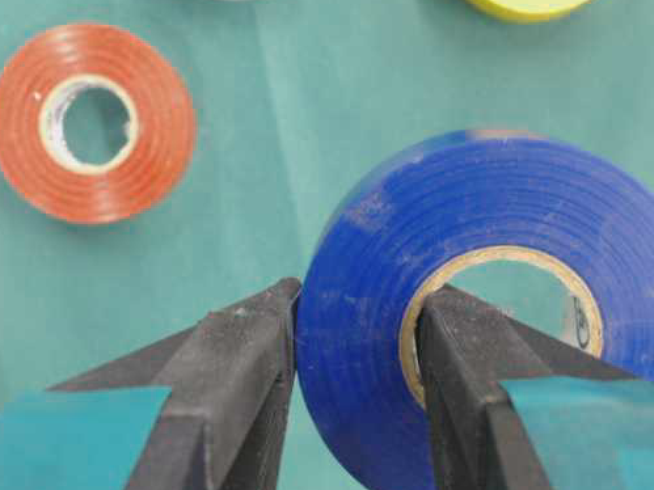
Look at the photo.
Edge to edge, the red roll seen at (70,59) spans 0.075m.
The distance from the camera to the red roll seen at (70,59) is 0.311m.
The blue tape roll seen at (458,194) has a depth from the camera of 0.121m.
